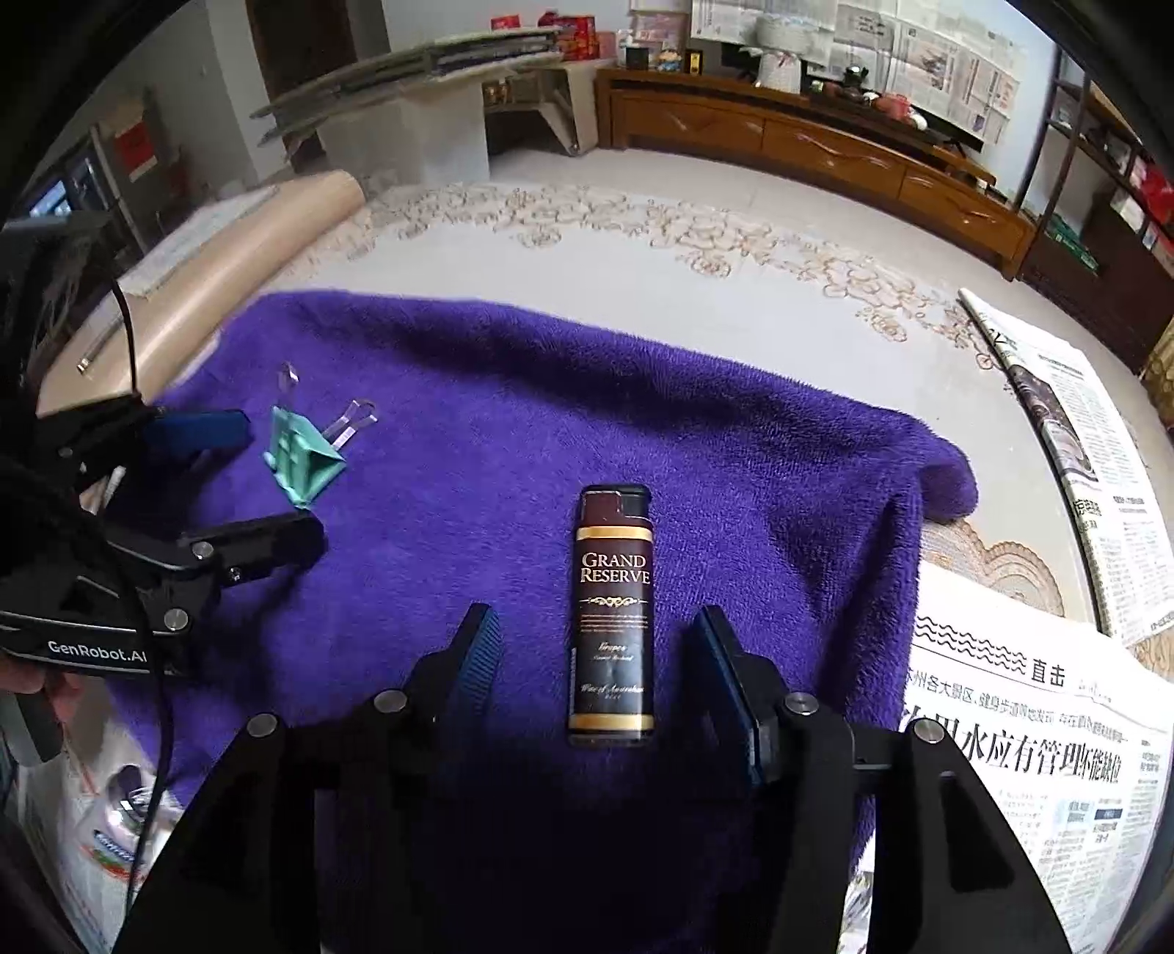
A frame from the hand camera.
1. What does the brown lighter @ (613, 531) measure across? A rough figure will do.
2 cm.
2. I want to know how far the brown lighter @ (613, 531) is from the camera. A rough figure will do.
14 cm.
